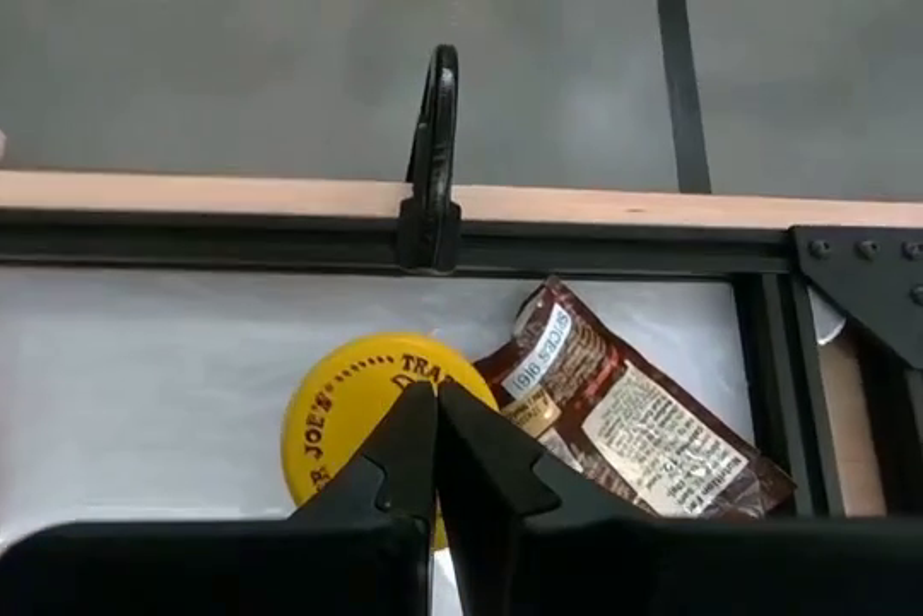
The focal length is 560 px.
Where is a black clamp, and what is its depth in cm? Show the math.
Position in the image: (429, 154)
Endpoints: (425, 271), (441, 45)
Apparent size = sqrt((441 - 425)**2 + (271 - 45)**2) = 227 px
Physical size ~ 9.3 cm
Depth = focal length * physical size / apparent size = 560 * 9.3 / 227 = 22.9 cm
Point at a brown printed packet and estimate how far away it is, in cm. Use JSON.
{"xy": [624, 421], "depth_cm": 22.4}
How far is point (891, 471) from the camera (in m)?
0.226
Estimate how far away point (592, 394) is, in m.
0.216
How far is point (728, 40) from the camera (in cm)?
125.6
